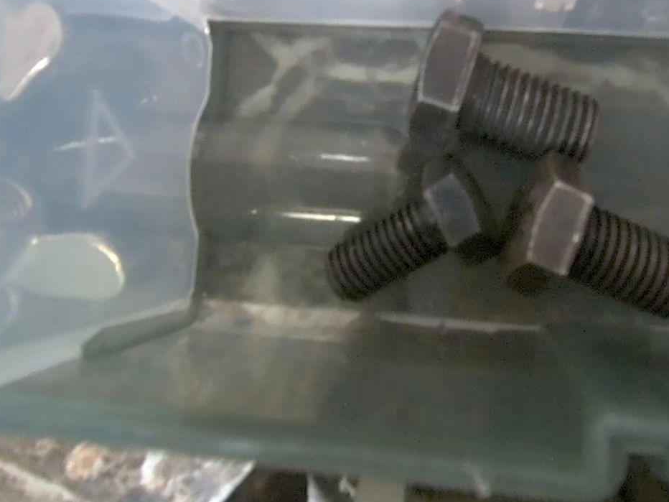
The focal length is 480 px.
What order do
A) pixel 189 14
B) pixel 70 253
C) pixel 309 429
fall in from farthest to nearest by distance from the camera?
pixel 189 14 → pixel 70 253 → pixel 309 429

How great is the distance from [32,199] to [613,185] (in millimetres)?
96

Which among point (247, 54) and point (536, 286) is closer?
point (536, 286)

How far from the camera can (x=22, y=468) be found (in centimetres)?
13.5

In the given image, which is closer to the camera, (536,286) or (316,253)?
(536,286)

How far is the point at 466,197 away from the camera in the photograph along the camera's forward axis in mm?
80

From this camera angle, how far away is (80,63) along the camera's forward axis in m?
0.081

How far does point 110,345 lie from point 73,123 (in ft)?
0.112

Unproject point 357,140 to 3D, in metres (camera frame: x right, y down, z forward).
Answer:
(0.006, -0.022, 0.105)

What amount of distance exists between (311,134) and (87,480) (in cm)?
8.6

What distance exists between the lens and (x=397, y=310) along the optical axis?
0.339 feet

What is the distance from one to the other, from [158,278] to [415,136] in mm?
55

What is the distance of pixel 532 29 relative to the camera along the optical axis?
0.088 m

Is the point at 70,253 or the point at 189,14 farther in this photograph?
the point at 189,14

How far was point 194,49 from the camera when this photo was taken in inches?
4.26

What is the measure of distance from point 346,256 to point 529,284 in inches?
1.38

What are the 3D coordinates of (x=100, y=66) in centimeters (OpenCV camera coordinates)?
(-3.5, -2.7, 8.4)

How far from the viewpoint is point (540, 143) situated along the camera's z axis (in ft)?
0.259

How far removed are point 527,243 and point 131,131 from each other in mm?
69

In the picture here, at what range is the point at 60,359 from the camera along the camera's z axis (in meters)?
0.085

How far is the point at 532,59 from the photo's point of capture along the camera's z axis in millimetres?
91

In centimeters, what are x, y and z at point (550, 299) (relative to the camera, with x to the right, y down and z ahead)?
(4.4, 1.0, 9.3)

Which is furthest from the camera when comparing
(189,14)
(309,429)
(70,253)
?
(189,14)
